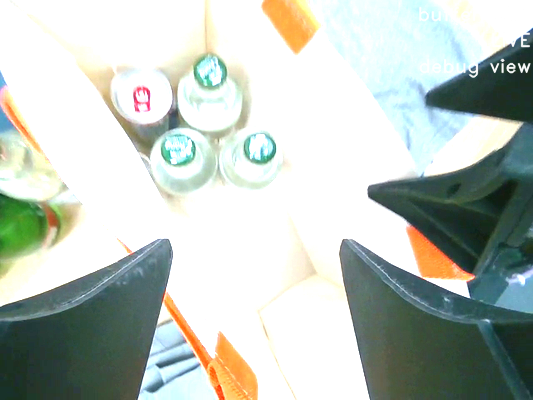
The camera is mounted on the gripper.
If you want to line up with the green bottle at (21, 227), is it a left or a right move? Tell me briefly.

Left, no doubt.

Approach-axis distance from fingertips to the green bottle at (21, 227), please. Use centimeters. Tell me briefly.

10.2 cm more.

